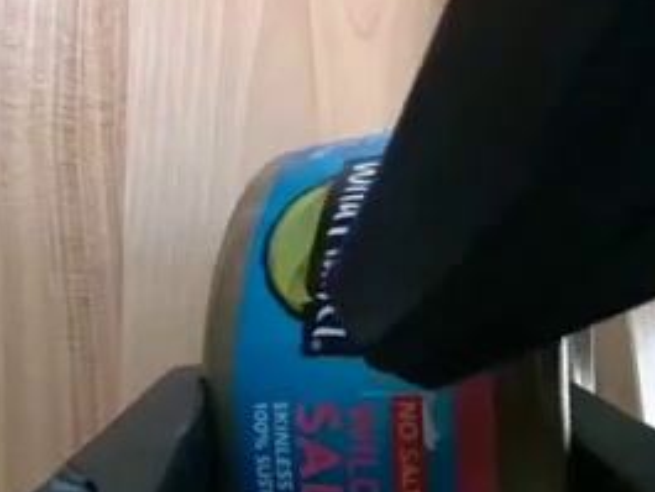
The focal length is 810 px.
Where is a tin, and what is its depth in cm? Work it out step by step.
Pixel: (389, 480)
Endpoints: (216, 409), (567, 420)
Size in the image = √((567 − 216)² + (420 − 409)²) = 351 px
Physical size ≈ 3.8 cm
Distance from the camera = focal length × physical size / size in the image = 810 × 3.8 / 351 = 8.8 cm
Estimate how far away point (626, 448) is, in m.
0.080
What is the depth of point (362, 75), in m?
0.196
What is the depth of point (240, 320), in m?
0.096
